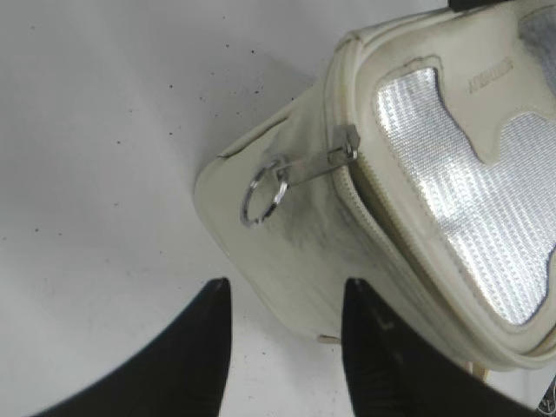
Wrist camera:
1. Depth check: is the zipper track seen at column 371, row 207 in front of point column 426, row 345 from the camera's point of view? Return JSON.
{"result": false}
